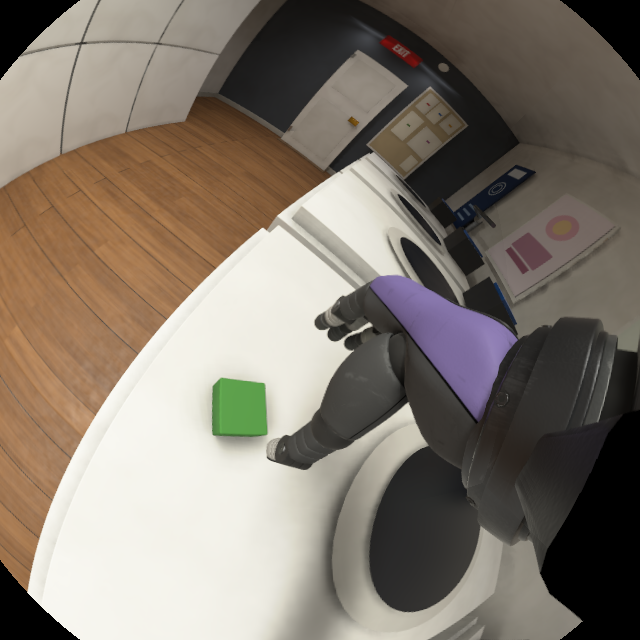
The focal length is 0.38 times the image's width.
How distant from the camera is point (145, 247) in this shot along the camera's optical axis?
1119mm

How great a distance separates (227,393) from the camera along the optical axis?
214 millimetres

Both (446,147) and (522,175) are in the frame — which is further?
(446,147)

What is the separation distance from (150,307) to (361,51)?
446.6 centimetres

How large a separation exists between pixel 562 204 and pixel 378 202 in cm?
187.0

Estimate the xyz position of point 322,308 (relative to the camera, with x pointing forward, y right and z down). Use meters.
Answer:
(0.415, 0.004, -0.020)

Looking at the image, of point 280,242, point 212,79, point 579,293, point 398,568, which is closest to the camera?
point 398,568

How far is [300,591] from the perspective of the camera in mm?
154

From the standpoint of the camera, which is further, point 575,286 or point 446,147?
point 446,147

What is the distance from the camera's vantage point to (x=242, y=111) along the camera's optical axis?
3.031 metres

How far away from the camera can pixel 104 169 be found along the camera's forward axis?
3.449 ft

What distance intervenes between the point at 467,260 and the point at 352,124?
9.360 feet

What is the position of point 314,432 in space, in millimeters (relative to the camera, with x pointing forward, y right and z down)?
(98, -2, 49)

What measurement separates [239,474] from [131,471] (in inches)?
4.47

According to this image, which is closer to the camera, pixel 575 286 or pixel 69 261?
pixel 69 261

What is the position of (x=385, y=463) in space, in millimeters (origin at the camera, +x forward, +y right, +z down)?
(315, 100, 220)

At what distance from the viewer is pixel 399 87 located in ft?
7.257

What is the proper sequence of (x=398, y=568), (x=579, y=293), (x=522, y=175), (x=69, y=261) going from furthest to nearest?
(x=522, y=175), (x=579, y=293), (x=69, y=261), (x=398, y=568)

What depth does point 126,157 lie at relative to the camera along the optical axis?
1.221 m

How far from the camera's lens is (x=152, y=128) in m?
1.538

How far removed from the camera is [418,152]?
2861 millimetres

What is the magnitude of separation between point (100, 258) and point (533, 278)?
8.966 feet

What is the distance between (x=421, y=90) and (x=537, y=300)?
3557 millimetres
